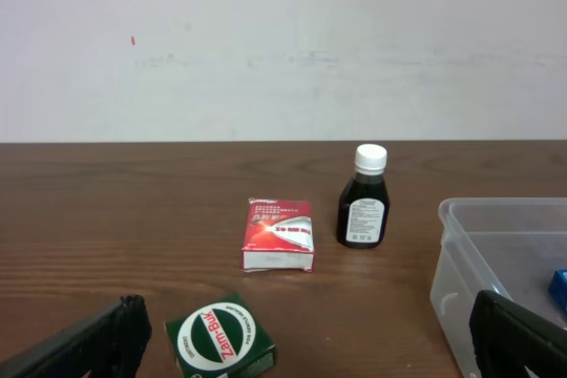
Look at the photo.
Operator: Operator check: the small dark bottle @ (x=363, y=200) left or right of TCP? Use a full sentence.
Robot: Measured against the claw, the small dark bottle @ (x=363, y=200) lies right.
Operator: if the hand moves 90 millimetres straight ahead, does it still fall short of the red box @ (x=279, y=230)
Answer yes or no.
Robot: Yes.
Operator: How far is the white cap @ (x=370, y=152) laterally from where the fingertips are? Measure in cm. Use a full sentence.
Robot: Lining my fingers up with the white cap @ (x=370, y=152) takes a sideways move of 6.5 centimetres to the right.
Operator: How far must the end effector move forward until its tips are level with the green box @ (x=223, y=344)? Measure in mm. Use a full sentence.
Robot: Looking down the gripper's axis, the fingertips are behind the green box @ (x=223, y=344) by 96 millimetres.
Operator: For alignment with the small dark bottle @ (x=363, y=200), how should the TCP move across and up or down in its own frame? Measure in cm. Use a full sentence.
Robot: The in-plane displacement from the gripper axis to the small dark bottle @ (x=363, y=200) amounts to 6.2 centimetres to the right and 8.7 centimetres down.
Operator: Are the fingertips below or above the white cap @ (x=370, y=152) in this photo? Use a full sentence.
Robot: In the photo, the fingertips are below the white cap @ (x=370, y=152).
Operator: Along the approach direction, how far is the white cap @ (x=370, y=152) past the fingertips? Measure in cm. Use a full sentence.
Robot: In the gripper's forward direction, the gap from the tips to the white cap @ (x=370, y=152) measures 23.8 centimetres.
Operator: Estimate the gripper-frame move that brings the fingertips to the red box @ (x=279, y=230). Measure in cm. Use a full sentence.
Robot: The TCP reaches the red box @ (x=279, y=230) after a tool-frame translation of 2.2 centimetres to the left, 11.6 centimetres down and 22.0 centimetres forward.
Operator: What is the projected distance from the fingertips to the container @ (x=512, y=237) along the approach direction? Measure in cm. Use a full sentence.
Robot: Looking down the gripper's axis, the fingertips are behind the container @ (x=512, y=237) by 16.9 centimetres.
